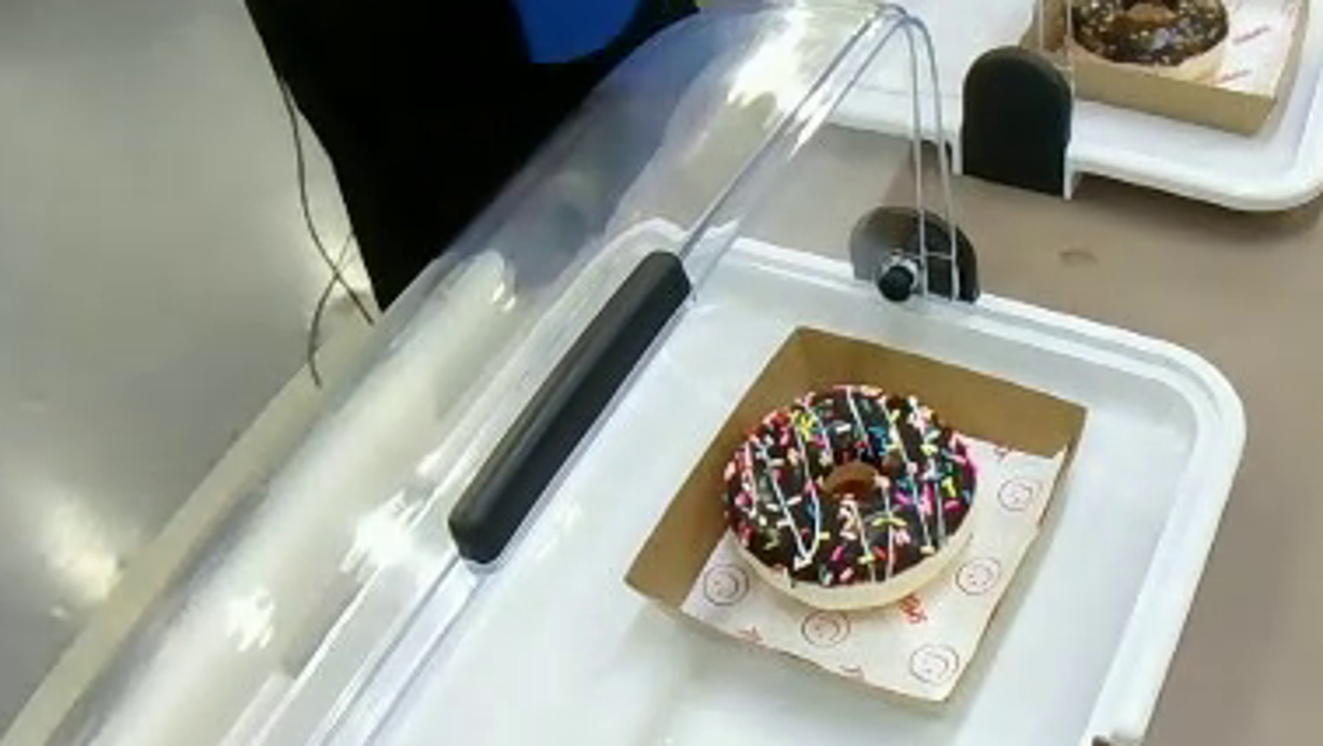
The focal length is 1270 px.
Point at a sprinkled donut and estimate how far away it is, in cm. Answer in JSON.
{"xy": [848, 492], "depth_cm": 46.5}
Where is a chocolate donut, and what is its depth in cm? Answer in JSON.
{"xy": [1153, 19], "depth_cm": 64.6}
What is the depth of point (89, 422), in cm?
188.7
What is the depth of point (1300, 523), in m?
0.487
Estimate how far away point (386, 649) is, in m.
0.265
